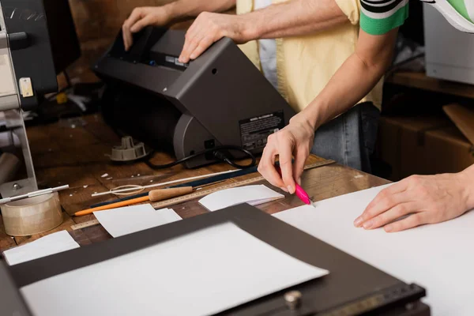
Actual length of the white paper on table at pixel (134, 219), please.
about 0.13 metres
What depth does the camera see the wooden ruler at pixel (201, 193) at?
about 1.54 metres
